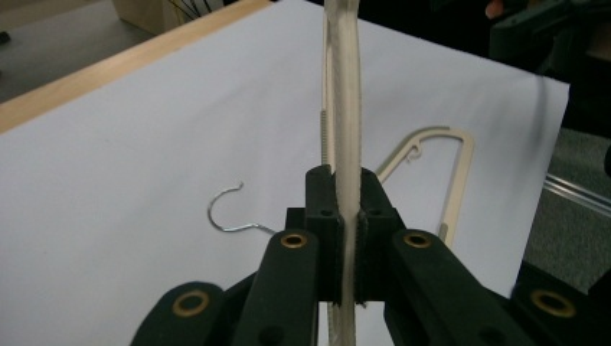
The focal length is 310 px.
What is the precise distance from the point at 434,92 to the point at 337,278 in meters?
0.393

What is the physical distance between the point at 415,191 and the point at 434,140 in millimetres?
82

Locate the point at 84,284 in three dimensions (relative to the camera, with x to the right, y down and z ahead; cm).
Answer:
(-16.9, 8.5, 23.7)

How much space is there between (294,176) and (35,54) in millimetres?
1897

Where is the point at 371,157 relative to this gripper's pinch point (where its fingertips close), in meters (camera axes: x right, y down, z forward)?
(0.060, -0.024, 0.221)

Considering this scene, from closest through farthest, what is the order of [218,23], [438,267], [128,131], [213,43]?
[438,267], [128,131], [213,43], [218,23]

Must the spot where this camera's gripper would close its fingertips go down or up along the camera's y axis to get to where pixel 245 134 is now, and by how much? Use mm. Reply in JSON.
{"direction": "up", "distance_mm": 51}

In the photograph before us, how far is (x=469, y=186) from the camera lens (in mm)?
311

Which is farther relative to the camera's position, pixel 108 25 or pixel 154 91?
pixel 108 25

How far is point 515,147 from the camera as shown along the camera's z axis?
349mm

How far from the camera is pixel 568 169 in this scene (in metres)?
1.261

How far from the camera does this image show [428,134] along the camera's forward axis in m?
0.356

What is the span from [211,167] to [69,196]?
13.0 centimetres

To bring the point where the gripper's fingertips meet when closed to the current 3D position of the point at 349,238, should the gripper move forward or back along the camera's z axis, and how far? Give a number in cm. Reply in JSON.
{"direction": "back", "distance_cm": 3.1}

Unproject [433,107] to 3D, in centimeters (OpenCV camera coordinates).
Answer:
(16.0, -8.3, 39.3)

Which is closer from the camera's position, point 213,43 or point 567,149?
point 213,43

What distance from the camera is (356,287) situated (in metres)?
0.082

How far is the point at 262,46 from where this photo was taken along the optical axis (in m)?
0.479

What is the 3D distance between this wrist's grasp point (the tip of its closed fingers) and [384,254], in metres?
0.039

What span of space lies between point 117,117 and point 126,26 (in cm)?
176.3

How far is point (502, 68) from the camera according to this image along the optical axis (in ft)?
1.499

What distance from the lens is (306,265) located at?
2.55 inches

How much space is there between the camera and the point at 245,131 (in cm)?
35.4

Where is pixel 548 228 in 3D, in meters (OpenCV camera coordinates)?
(0.848, 0.193, 1.085)

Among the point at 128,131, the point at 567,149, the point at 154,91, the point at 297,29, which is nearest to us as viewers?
the point at 128,131

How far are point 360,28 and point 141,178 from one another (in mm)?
420

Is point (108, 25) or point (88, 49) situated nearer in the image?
point (88, 49)
